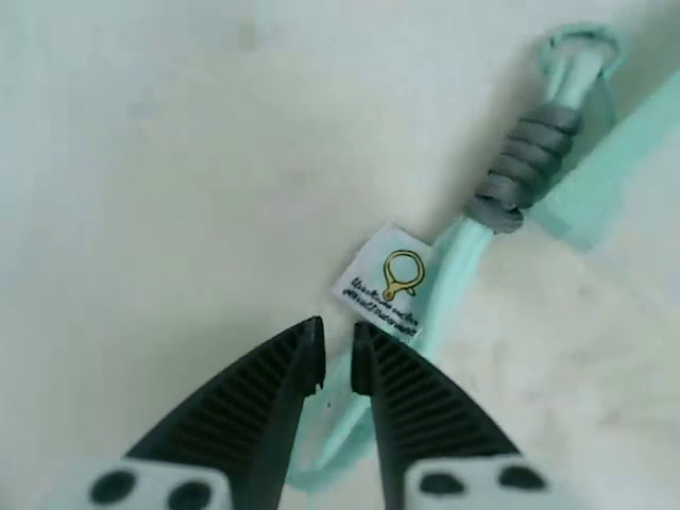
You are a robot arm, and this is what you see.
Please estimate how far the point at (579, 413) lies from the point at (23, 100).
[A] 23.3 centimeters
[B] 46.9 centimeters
A
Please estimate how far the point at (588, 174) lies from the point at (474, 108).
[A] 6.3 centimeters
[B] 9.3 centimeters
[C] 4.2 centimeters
C
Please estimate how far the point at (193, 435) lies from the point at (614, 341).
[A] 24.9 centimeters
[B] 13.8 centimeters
B
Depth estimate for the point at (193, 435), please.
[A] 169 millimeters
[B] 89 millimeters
B
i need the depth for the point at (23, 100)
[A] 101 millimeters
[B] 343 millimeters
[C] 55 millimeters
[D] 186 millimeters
D
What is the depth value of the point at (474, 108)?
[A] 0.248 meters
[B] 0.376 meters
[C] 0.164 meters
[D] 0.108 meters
C
